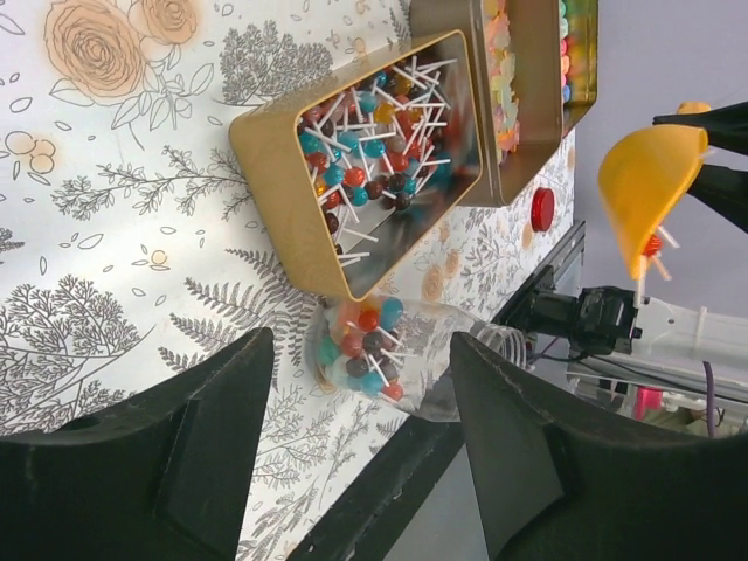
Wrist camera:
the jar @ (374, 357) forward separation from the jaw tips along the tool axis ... 7 cm
